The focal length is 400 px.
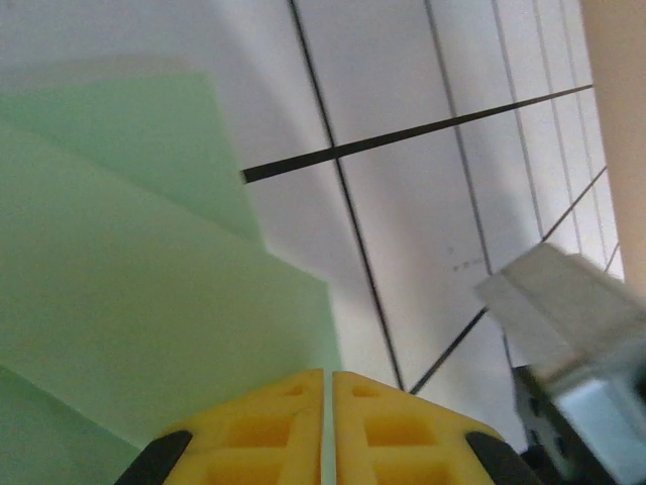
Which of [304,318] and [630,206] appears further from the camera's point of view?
[630,206]

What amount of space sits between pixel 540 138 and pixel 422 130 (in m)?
0.180

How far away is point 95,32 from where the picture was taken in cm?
8.8

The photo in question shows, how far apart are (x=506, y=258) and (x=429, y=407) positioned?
0.194 metres

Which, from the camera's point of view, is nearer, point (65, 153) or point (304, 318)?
point (65, 153)

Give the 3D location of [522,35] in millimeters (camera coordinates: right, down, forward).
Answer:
(153, -159, 301)

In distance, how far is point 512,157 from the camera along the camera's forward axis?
0.866 feet

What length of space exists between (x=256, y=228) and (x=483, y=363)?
0.156 metres

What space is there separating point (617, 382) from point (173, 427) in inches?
3.01

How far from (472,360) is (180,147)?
0.173m

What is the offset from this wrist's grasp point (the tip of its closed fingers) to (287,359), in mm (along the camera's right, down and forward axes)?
(-11, -1, 21)

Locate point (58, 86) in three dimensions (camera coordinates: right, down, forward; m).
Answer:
(-0.055, -0.033, 0.082)

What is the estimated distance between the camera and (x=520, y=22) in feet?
0.984

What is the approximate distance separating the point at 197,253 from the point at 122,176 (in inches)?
0.95

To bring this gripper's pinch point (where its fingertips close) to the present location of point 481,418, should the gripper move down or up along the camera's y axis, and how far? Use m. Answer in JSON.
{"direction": "down", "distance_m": 0.055}

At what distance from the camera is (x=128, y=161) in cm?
8.9

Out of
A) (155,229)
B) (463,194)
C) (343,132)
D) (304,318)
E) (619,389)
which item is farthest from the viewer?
(463,194)

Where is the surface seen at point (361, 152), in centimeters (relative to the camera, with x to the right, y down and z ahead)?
(1.5, -3.5, 15.1)

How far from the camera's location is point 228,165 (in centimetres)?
10.9

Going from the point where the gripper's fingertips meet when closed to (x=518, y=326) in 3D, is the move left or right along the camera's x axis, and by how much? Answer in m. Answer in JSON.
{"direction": "right", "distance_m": 0.042}

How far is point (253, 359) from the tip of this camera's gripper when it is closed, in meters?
0.024

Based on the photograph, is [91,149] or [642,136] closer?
[91,149]

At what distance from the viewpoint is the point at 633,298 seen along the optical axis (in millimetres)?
75

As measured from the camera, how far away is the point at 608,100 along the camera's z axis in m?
0.507

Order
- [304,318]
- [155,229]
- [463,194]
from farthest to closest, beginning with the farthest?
[463,194] > [304,318] > [155,229]

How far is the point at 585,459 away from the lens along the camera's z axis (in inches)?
4.44

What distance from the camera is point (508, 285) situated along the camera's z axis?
0.099 m
